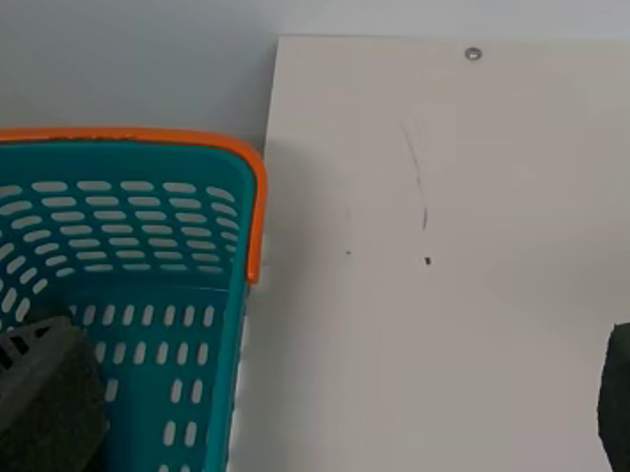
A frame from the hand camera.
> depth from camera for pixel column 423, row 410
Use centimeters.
44.3
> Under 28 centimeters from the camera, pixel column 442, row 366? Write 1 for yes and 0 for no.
0
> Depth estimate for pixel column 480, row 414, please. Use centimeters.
43.7
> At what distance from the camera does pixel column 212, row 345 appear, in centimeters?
63.2
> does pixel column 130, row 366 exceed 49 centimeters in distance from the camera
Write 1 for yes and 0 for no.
1
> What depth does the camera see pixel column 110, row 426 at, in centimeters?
60.4
